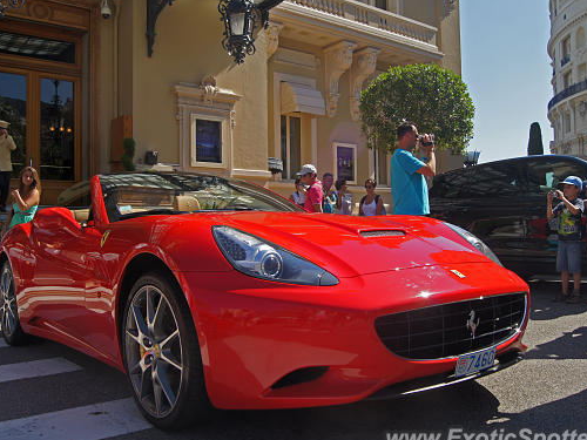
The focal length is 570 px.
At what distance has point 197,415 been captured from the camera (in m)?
2.42

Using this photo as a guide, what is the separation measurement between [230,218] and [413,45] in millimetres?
17274

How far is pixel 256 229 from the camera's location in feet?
8.68

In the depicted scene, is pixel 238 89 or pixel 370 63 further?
pixel 370 63

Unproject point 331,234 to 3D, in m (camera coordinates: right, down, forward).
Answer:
(0.18, 0.07, 2.75)

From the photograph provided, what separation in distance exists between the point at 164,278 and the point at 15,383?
1.58 meters

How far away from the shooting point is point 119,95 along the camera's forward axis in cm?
1286

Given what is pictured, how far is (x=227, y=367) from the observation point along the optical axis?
2.27 m

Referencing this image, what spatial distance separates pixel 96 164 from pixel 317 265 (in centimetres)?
1143

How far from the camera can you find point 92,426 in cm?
267

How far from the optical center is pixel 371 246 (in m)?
2.64

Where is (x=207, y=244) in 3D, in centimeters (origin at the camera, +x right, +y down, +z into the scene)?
(-37, 11, 247)

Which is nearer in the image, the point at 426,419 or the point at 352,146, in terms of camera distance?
the point at 426,419

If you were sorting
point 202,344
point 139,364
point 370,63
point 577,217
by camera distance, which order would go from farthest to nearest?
point 370,63 > point 577,217 > point 139,364 > point 202,344

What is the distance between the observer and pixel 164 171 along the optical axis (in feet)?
13.0

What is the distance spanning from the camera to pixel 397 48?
18.2m

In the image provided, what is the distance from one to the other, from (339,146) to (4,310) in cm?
1415

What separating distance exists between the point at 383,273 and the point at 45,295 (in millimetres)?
2428

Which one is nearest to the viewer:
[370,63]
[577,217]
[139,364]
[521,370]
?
[139,364]

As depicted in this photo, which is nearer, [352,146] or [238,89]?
[238,89]

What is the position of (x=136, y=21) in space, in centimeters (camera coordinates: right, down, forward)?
(-336, -425, 1227)

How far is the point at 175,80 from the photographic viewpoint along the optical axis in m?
12.8

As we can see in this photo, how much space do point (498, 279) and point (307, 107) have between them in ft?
47.0
